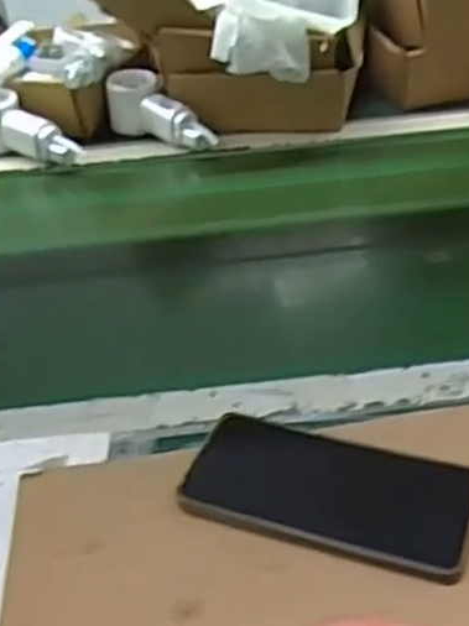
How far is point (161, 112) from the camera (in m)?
0.89
